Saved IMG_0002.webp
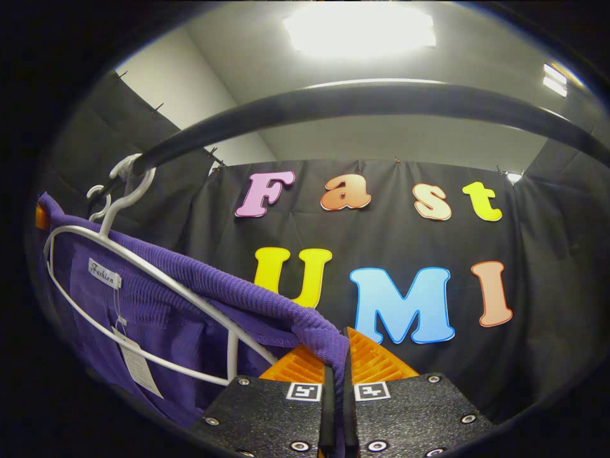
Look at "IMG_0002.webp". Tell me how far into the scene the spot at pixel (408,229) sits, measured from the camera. about 29.4 inches
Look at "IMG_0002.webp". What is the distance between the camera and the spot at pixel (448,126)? about 59.5 inches
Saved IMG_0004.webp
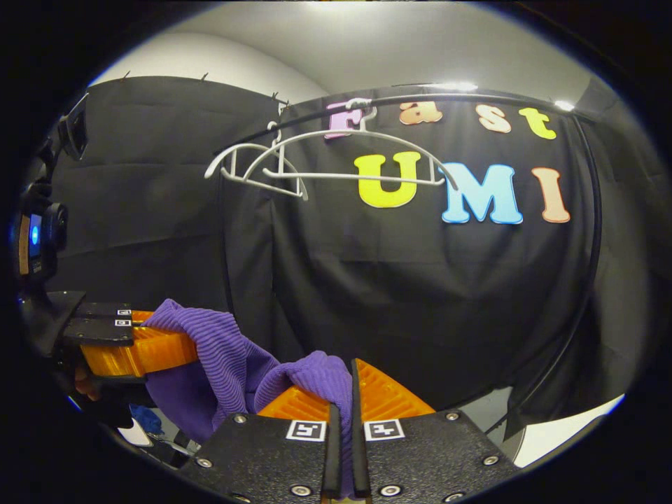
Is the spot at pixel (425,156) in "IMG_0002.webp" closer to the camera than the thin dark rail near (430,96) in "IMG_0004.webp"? no
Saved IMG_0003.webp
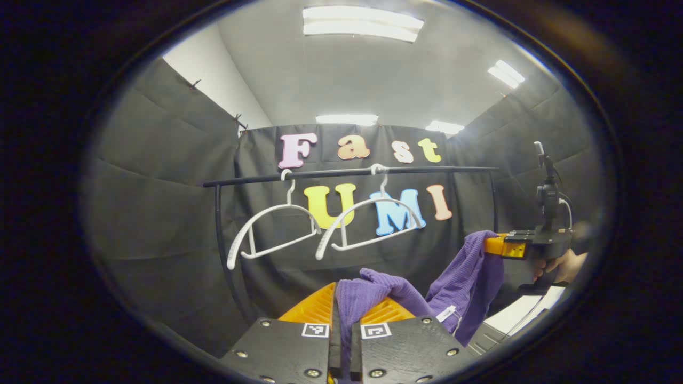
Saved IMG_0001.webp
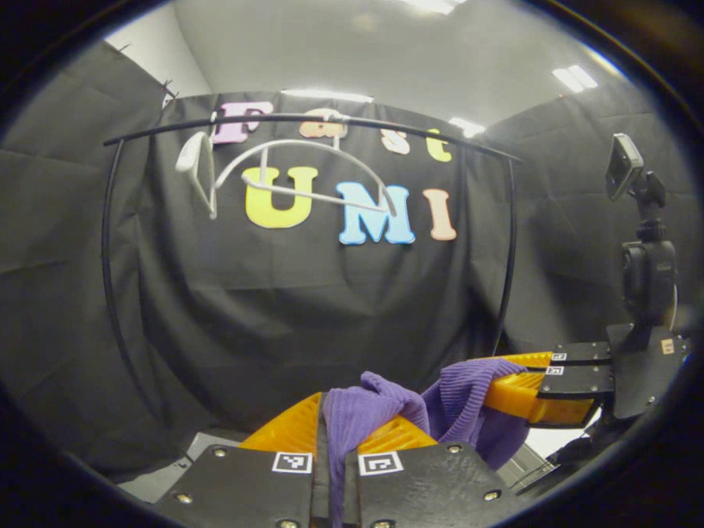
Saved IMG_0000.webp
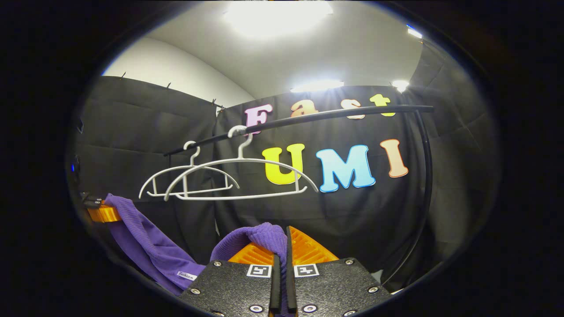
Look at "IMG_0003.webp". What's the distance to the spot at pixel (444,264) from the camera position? about 38.6 inches
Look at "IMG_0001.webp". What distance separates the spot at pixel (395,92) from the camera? about 80.5 inches
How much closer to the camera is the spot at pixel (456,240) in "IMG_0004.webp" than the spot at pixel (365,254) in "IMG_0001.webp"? 10.3 inches
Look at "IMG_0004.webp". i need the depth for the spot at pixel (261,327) about 47.6 inches
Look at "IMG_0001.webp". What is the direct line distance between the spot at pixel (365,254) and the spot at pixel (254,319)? about 22.8 inches
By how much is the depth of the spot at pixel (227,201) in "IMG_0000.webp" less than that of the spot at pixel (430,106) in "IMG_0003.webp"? 48.1 inches
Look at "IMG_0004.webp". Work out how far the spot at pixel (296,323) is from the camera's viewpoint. about 47.6 inches
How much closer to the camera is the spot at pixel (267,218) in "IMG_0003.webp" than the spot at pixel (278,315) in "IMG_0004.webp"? 8.9 inches
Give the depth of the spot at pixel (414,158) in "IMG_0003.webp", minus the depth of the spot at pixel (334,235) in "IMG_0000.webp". 21.9 inches
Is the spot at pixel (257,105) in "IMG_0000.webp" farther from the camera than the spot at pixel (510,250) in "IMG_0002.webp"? yes
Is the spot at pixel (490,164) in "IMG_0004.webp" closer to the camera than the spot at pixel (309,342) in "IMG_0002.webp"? no
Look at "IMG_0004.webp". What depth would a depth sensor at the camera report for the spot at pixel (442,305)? about 32.9 inches
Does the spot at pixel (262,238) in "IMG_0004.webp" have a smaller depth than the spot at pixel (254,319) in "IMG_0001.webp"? no
